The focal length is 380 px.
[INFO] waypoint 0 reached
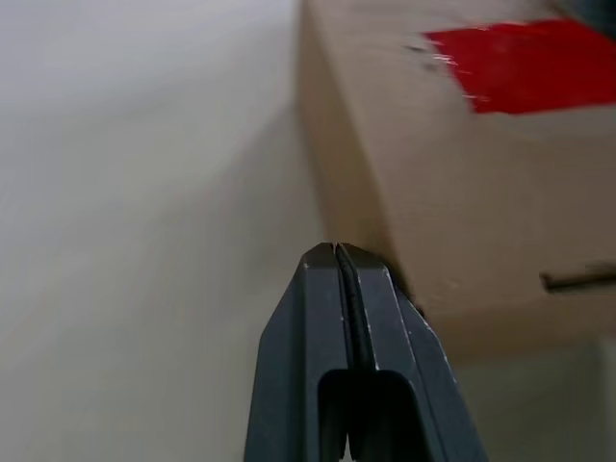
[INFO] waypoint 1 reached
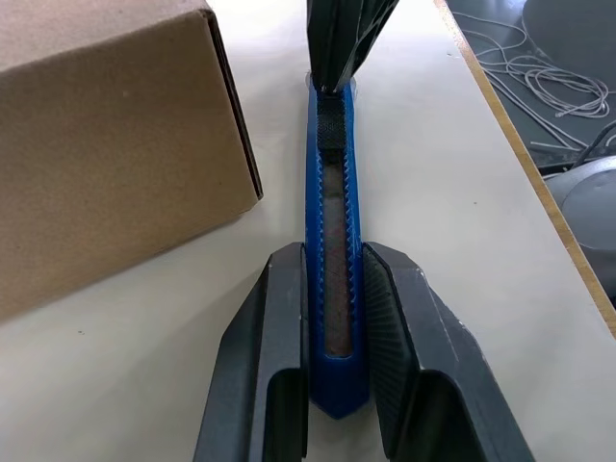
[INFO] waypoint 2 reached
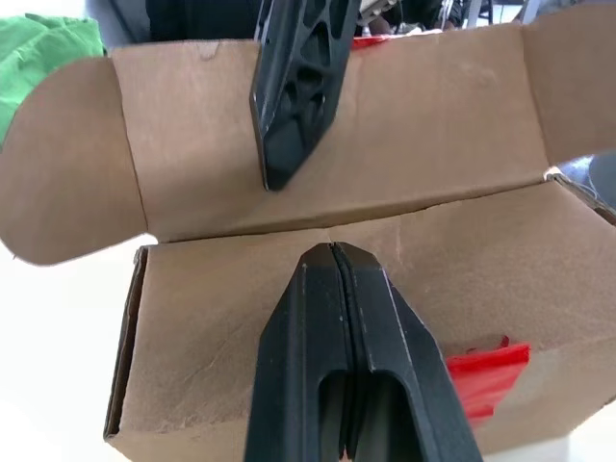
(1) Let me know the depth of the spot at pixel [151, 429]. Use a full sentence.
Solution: The z-distance from the camera to the spot at pixel [151, 429] is 3.1 in.
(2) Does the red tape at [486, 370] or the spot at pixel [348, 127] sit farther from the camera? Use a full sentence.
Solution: When the red tape at [486, 370] and the spot at pixel [348, 127] are compared by camera distance, the farther is the spot at pixel [348, 127].
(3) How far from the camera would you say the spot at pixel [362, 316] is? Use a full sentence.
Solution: In this image, the depth of the spot at pixel [362, 316] is roughly 2.5 in.
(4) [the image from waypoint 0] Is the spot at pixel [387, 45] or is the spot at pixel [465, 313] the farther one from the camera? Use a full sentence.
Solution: Of the spot at pixel [387, 45] and the spot at pixel [465, 313], the one with the larger depth is the spot at pixel [387, 45].
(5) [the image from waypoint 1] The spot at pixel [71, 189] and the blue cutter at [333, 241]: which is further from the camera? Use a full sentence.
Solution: Seen from the camera, of the spot at pixel [71, 189] and the blue cutter at [333, 241] the further one is the blue cutter at [333, 241].
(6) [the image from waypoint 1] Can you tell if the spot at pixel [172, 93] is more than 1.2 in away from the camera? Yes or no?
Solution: Yes
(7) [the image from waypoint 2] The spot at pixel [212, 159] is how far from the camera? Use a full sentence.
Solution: From where the picture was taken, the spot at pixel [212, 159] is about 4.7 in away.
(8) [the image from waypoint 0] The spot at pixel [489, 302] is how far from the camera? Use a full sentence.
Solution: The depth of the spot at pixel [489, 302] is 2.8 in.
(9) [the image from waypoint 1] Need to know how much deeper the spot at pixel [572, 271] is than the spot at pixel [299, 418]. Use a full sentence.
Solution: The difference in camera distance, the spot at pixel [572, 271] minus the spot at pixel [299, 418], is 1.6 in.
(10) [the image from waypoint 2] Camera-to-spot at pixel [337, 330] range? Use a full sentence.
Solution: The distance between the lens and the spot at pixel [337, 330] is 2.4 in.
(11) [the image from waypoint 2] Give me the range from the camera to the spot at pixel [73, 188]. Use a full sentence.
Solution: Seen from the camera, the spot at pixel [73, 188] lies at a depth of 4.2 in.
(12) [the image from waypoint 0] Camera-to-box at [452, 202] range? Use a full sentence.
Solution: The camera sees the box at [452, 202] at a depth of 3.3 in.
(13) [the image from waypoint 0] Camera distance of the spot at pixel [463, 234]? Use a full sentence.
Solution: The image puts the spot at pixel [463, 234] at a depth of 3.2 in.
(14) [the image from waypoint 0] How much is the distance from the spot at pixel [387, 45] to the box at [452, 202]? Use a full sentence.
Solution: Taking depth into account, the spot at pixel [387, 45] and the box at [452, 202] are 2.4 in apart.
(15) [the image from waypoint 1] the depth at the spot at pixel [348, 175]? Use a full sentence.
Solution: The spot at pixel [348, 175] sits 4.3 in from the camera.
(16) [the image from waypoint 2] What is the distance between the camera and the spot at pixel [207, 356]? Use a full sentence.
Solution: Relative to the camera, the spot at pixel [207, 356] sits at a depth of 3.6 in.
